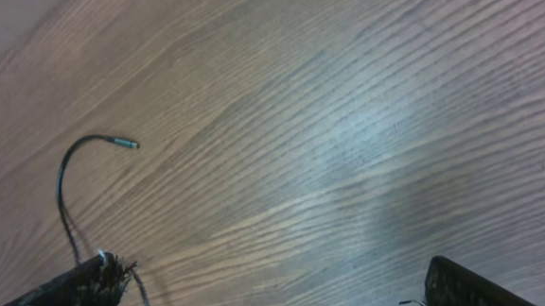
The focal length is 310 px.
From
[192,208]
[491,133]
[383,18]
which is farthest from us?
[192,208]

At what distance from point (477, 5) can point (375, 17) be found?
0.270 feet

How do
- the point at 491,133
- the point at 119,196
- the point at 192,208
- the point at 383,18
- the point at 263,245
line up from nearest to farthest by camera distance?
1. the point at 491,133
2. the point at 383,18
3. the point at 263,245
4. the point at 192,208
5. the point at 119,196

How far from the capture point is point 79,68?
0.414 meters

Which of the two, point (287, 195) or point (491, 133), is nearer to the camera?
point (491, 133)

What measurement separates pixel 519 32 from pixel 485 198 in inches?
5.42

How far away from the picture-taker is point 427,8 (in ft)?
0.879

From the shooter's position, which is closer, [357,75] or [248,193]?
[357,75]

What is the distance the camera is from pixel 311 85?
11.93 inches

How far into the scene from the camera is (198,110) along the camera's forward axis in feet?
1.141

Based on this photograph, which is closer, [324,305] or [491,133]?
[491,133]

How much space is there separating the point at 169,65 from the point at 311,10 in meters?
0.174

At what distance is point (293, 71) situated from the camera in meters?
0.310

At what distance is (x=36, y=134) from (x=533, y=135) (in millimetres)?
582

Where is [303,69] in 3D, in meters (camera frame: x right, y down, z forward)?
(0.031, -0.083, 0.307)

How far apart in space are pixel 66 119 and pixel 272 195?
31.3 cm

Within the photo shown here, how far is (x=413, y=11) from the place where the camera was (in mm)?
272

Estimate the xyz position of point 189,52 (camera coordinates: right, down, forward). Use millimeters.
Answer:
(-94, -115, 353)

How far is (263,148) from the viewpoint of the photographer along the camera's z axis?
0.320 meters

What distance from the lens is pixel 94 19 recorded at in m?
0.406

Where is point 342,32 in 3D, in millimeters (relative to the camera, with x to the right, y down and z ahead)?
(68, -115, 293)

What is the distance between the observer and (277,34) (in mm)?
317

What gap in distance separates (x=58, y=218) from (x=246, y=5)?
1.238ft
